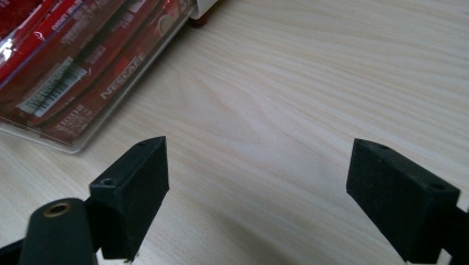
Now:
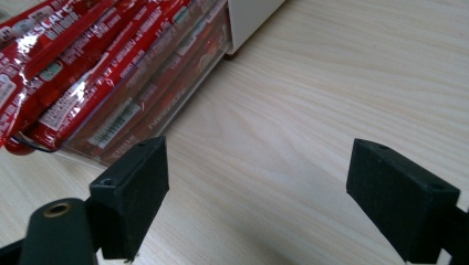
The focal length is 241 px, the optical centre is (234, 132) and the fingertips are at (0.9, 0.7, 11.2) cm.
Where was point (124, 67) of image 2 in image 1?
[57, 19]
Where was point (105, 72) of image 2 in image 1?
[37, 27]
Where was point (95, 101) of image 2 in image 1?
[20, 56]
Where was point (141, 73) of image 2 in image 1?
[80, 27]
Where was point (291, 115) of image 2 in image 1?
[262, 83]
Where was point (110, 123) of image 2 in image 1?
[45, 86]
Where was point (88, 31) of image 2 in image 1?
out of view
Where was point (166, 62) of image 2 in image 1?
[115, 19]
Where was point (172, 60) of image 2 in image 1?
[122, 17]
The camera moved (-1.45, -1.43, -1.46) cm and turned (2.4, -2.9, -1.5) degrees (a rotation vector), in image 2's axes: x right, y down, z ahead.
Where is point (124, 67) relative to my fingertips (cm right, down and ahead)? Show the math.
In image 1: (57, 19)
Lens distortion: small
Corrected for the turn = (57, 19) rotated by (-2.4, 2.9, 1.5) degrees = (81, 30)
Shift in x = 81 - 124 = -43 px
Pixels from centre = 81 - 234 = -153 px
Depth = (focal length · move right - pixels from centre · move ahead) / shift = (241 · (-1.45) - (-153) · (-1.46)) / (-43) = (-349.45 - 223.38) / (-43) = -572.83 / (-43) = 13.3 cm
Right of the camera = (x - centre x) · depth / focal length = (124 - 234) · 13.3 / 241 = -6.1 cm
Down from the camera = (y - centre y) · depth / focal length = (67 - 132) · 13.3 / 241 = -3.6 cm
From the fingertips = (right, down, depth) - fingertips = (-6.1, -3.6, 13.3) - (0.9, 0.7, 11.2) = (-7.0, -4.3, 2.1) cm
Would closing now pinch that exact spot? no
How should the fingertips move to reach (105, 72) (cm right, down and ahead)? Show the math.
In image 1: (37, 27)
Lens distortion: small
Corrected for the turn = (37, 27) rotated by (-2.4, 2.9, 1.5) degrees = (62, 38)
Shift in x = 62 - 105 = -43 px
Pixels from centre = 62 - 234 = -172 px
Depth = (focal length · move right - pixels from centre · move ahead) / shift = (241 · (-1.45) - (-172) · (-1.46)) / (-43) = (-349.45 - 251.12) / (-43) = -600.57 / (-43) = 14.0 cm
Right of the camera = (x - centre x) · depth / focal length = (105 - 234) · 14.0 / 241 = -7.5 cm
Down from the camera = (y - centre y) · depth / focal length = (72 - 132) · 14.0 / 241 = -3.5 cm
From the fingertips = (right, down, depth) - fingertips = (-7.5, -3.5, 14.0) - (0.9, 0.7, 11.2) = (-8.4, -4.2, 2.8) cm
Would closing now pinch that exact spot? no
